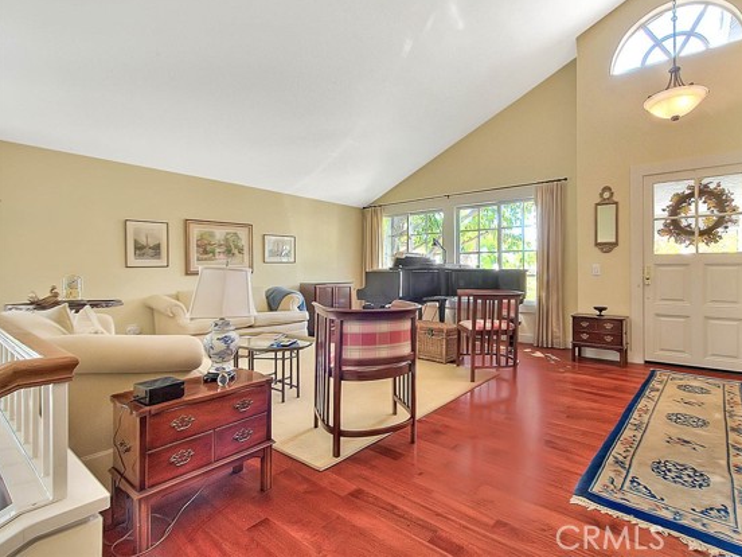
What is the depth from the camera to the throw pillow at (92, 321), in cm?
279.5
